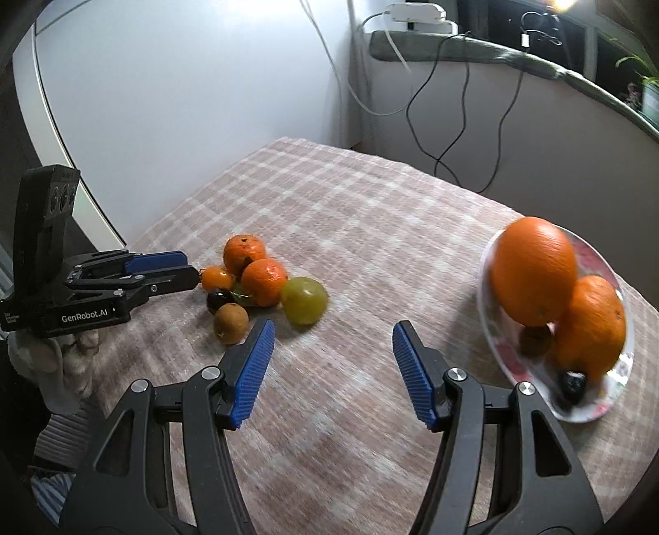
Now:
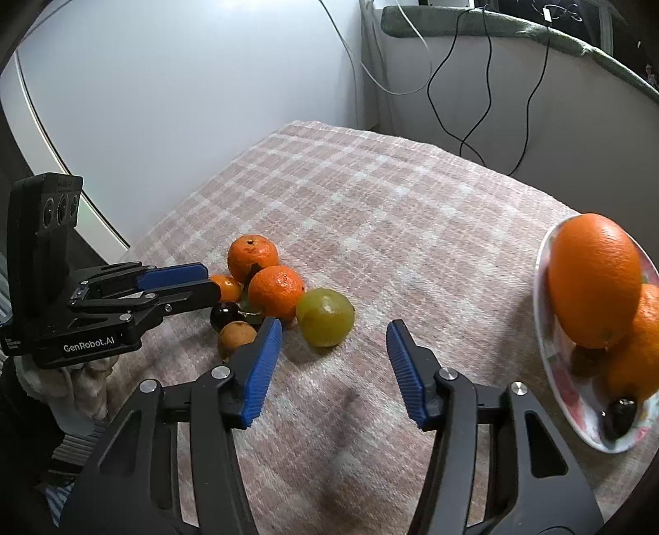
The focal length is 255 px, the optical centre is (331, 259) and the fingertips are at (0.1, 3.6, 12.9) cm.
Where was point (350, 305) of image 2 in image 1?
[325, 292]
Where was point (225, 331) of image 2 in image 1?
[220, 311]
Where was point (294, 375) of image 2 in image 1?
[277, 348]
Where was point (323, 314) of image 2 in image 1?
[303, 296]
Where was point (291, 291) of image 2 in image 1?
[278, 279]
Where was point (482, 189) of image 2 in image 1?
[445, 202]
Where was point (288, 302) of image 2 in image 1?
[275, 287]
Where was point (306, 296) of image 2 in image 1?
[289, 282]
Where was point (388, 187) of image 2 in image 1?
[361, 199]
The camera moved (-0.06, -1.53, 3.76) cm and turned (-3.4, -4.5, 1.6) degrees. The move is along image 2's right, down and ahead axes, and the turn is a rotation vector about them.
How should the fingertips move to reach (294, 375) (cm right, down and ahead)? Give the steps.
Same point in image 1: (277, 348)
Lens distortion: small
Corrected for the turn = (277, 348) rotated by (3.4, 4.5, -1.6) degrees = (301, 331)
Disparity in y = 331 − 375 = -44 px
Pixels from centre = 331 − 259 = 72 px
Depth = (focal length × move down − pixels from centre × move ahead) / disparity = (255 × (-1.53) − 72 × 3.76) / (-44) = (-390.15 − 270.72) / (-44) = -660.87 / (-44) = 15.0 cm
Right of the camera ≈ -2.4 cm
Down from the camera ≈ 7.4 cm
Offset = (right, down, depth) − fingertips = (-2.4, 7.4, 15.0) − (0.1, 3.6, 12.9) = (-2.5, 3.8, 2.1) cm
Is that point where the fingertips would close? no
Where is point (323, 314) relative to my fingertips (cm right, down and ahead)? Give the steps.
Same point in image 1: (303, 296)
Lens distortion: small
Corrected for the turn = (303, 296) rotated by (3.4, 4.5, -1.6) degrees = (324, 281)
Disparity in y = 281 − 314 = -33 px
Pixels from centre = 281 − 259 = 22 px
Depth = (focal length × move down − pixels from centre × move ahead) / disparity = (255 × (-1.53) − 22 × 3.76) / (-33) = (-390.15 − 82.72) / (-33) = -472.87 / (-33) = 14.3 cm
Right of the camera = (x − centre x) × depth / focal length = (323 − 331) × 14.3 / 255 = -0.4 cm
Down from the camera = (y − centre y) × depth / focal length = (314 − 259) × 14.3 / 255 = 3.1 cm
Offset = (right, down, depth) − fingertips = (-0.4, 3.1, 14.3) − (0.1, 3.6, 12.9) = (-0.5, -0.5, 1.4) cm
Is that point where the fingertips would close? maybe
